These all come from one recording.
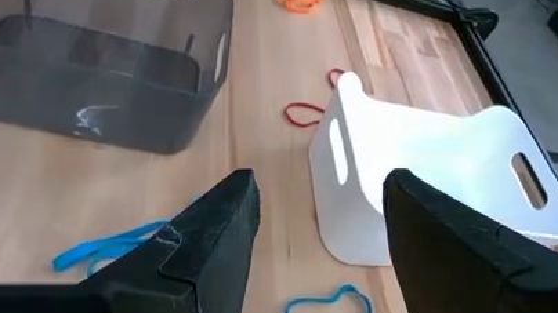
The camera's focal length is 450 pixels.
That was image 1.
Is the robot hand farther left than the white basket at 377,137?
yes
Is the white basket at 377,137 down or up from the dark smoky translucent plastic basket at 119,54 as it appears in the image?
down
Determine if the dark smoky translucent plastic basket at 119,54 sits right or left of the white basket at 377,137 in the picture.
left
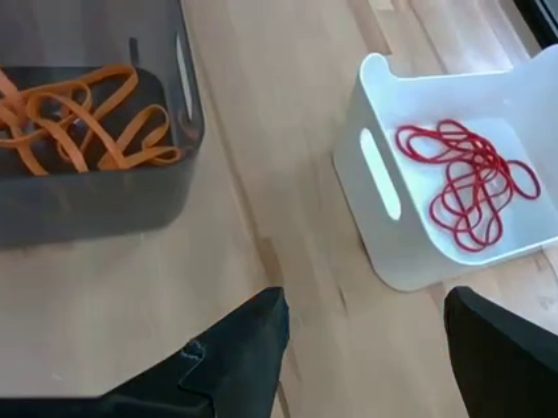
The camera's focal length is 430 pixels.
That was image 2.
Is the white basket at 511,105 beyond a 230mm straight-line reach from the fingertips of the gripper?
yes
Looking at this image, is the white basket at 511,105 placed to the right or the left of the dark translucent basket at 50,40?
right
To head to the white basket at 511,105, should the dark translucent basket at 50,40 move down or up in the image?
down
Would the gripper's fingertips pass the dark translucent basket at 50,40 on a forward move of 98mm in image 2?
no
